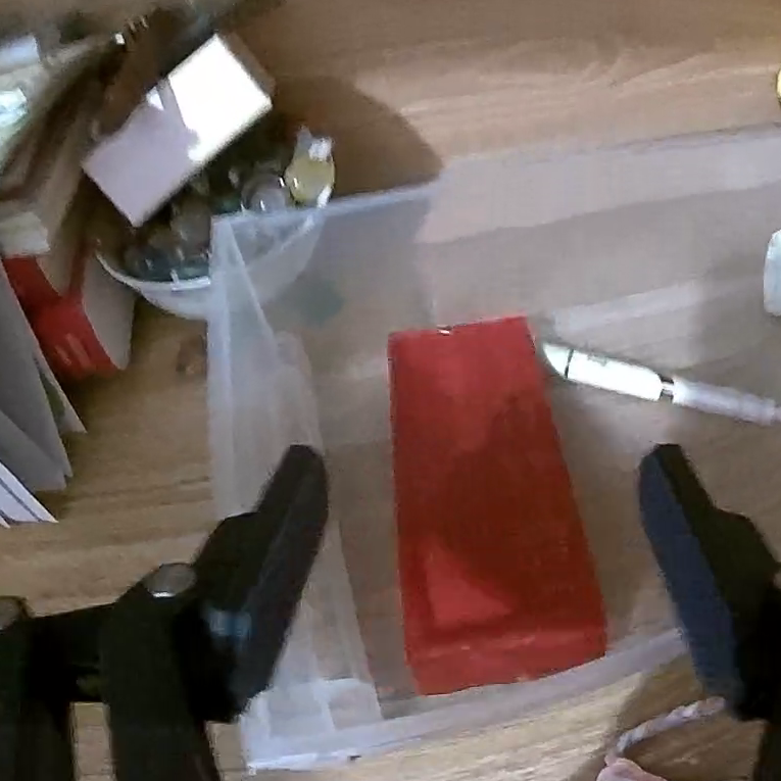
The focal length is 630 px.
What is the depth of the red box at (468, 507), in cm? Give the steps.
Actual span ≈ 5.5 cm
Endpoints: (395, 517), (574, 493)
Apparent span = √((574 - 395)² + (517 - 493)²) = 181 px
Distance from the camera = focal length · actual span / apparent span = 630 · 5.5 / 181 = 19.1 cm
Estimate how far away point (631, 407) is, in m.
0.23
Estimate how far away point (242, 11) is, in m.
0.21
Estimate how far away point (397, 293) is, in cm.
23.4
